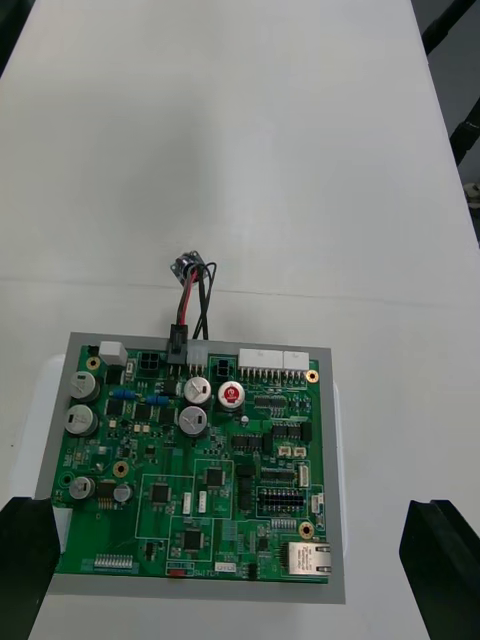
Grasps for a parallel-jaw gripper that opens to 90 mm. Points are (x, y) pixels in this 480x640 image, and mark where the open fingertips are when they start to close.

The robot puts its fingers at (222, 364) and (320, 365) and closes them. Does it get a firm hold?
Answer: No

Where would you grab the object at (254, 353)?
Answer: [[248, 327], [283, 402]]

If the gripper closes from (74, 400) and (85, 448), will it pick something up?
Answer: No

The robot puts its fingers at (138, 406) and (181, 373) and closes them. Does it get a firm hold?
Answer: No

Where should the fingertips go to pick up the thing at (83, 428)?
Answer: [[51, 409], [118, 434]]

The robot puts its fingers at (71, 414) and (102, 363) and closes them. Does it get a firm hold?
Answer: No

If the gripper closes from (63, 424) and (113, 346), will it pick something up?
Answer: No

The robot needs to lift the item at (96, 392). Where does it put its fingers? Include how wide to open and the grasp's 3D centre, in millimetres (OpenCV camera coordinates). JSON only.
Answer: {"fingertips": [[50, 384], [124, 395]], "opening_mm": 52, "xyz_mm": [-102, 48, 270]}

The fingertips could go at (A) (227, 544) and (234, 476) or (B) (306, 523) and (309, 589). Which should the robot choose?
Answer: B

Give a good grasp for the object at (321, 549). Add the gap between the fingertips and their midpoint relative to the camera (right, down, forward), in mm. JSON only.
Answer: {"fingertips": [[304, 520], [306, 593]], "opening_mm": 39, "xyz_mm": [43, 143, 238]}

